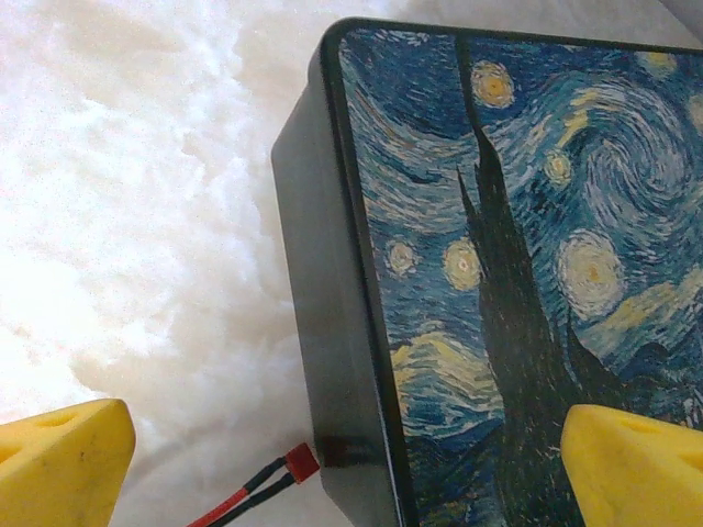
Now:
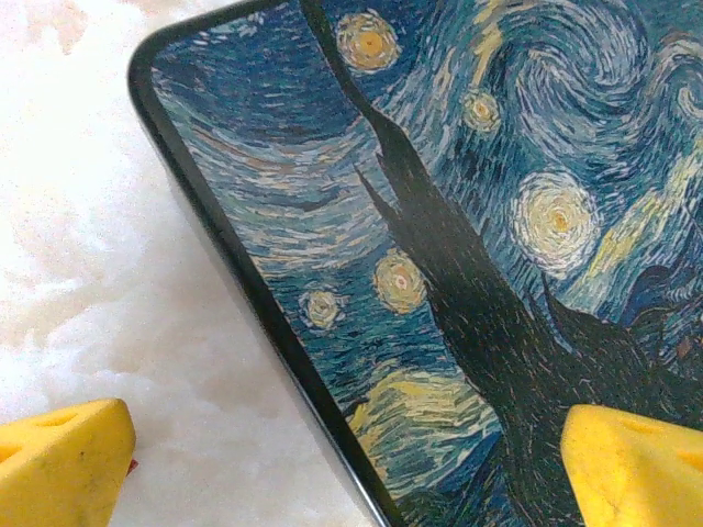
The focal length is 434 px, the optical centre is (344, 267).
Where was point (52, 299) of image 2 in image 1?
[287, 314]
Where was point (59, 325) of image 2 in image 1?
[287, 336]
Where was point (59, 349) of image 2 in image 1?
[281, 356]
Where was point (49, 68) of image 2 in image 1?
hidden
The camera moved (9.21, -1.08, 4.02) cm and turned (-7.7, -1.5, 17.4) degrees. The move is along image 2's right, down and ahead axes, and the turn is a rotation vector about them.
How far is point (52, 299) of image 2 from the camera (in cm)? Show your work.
Same point in image 1: (287, 314)
Lens distortion: small
Without the rotation = (287, 314) rotated by (7.7, 1.5, -17.4) degrees = (306, 269)
Parallax in x = 306 - 52 = 254 px
Pixels from centre = 306 - 344 = -38 px
Depth = (focal length × move right - pixels from centre × move ahead) / parallax = (434 × 9.21 - (-38) × 4.02) / 254 = (3997.14 - (-152.76)) / 254 = 4149.9 / 254 = 16.3 cm
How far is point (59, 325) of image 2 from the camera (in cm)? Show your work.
Same point in image 1: (287, 336)
Lens distortion: small
Without the rotation = (287, 336) rotated by (7.7, 1.5, -17.4) degrees = (313, 290)
Parallax in x = 313 - 59 = 254 px
Pixels from centre = 313 - 344 = -31 px
Depth = (focal length × move right - pixels from centre × move ahead) / parallax = (434 × 9.21 - (-31) × 4.02) / 254 = (3997.14 - (-124.62)) / 254 = 4121.76 / 254 = 16.2 cm
